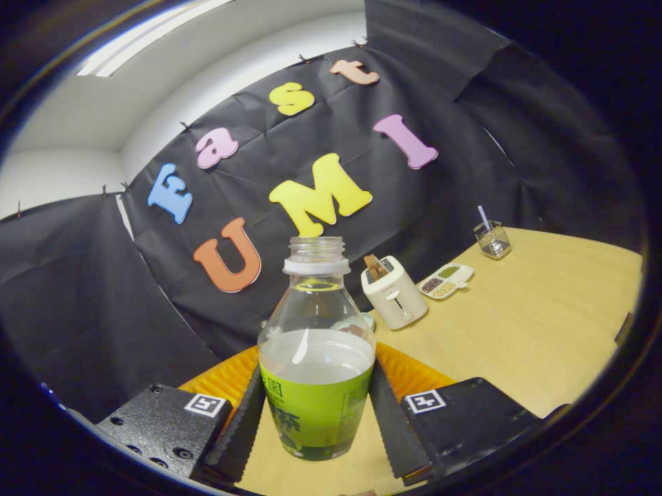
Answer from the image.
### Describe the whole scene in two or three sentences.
A gripper with black and orange fingers holds a clear plastic bottle with a green label above a light wooden table. On the table are a white toaster with something brown in its top, a white divided dish with food-like contents, and a small dark container holding a stick-like item. Behind them, colourful letters are fixed to a black sheet covering the wall.

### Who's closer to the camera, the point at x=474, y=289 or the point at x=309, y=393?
point at x=309, y=393

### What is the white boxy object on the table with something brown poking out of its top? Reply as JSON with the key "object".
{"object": "toaster"}

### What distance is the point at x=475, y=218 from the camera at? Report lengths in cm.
79.5

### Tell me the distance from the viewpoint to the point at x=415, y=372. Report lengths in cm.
9.1

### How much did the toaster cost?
The photo can't show what the toaster cost.

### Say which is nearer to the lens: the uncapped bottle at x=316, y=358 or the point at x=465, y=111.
uncapped bottle at x=316, y=358

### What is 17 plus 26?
It's 43.

